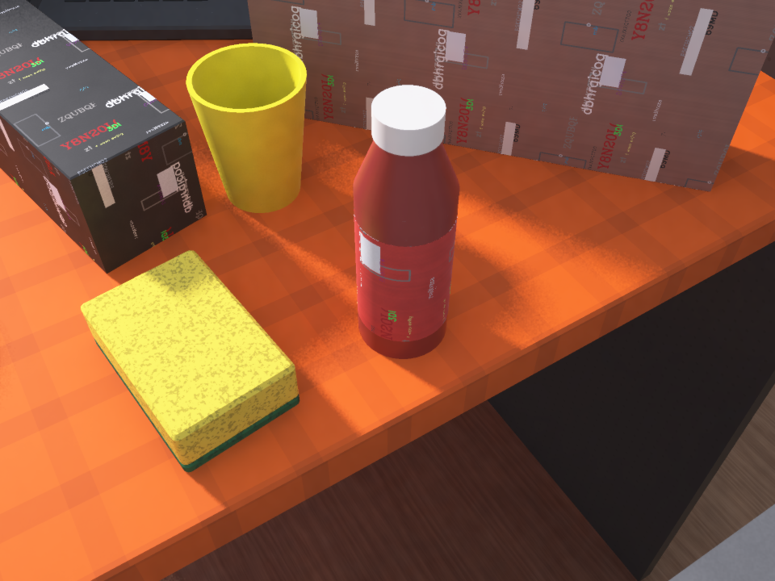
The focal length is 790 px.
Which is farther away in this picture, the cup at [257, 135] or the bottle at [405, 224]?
the cup
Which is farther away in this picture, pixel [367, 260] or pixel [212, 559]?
pixel [212, 559]
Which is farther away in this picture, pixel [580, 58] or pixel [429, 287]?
pixel [580, 58]
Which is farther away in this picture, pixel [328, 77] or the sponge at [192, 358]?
pixel [328, 77]
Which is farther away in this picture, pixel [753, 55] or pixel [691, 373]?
pixel [691, 373]
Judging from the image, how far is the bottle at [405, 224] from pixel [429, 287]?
~4.5 centimetres
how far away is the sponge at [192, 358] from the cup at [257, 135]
~13.0 centimetres
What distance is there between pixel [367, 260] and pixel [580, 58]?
~18.9 centimetres
